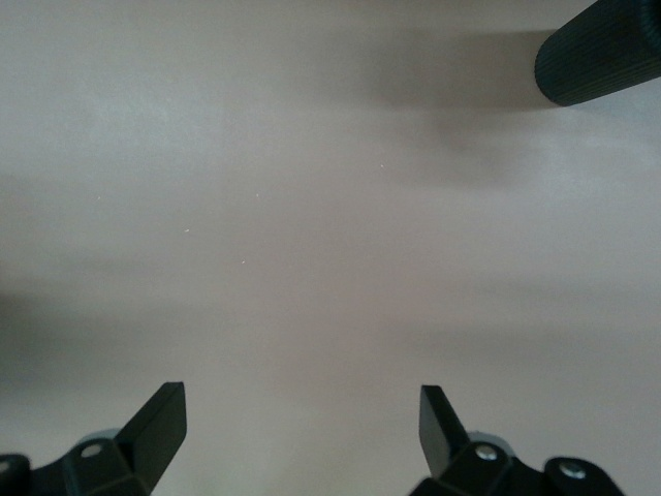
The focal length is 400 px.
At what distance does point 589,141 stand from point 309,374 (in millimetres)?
500

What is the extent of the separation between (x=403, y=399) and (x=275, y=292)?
0.246 meters

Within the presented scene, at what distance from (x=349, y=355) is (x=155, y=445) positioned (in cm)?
47.2

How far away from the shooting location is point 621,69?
0.364 metres

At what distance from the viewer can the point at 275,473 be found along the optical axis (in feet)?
2.029

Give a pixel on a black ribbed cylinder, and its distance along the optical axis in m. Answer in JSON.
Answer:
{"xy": [601, 53], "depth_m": 0.372}

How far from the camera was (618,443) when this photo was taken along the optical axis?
0.589 m

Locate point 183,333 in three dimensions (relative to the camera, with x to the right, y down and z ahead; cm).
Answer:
(-22.0, 12.3, 58.5)

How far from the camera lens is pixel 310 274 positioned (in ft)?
1.847

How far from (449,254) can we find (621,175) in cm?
24.8

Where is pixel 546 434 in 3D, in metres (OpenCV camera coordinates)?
(0.318, 0.275, 0.590)

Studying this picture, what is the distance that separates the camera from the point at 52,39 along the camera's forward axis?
52.2cm

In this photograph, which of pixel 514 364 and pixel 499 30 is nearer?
pixel 499 30

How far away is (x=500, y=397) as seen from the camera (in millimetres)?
583

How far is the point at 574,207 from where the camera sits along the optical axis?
0.535 metres

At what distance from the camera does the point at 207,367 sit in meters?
0.593

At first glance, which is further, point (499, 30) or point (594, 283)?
point (594, 283)

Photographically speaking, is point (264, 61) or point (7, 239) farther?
point (7, 239)
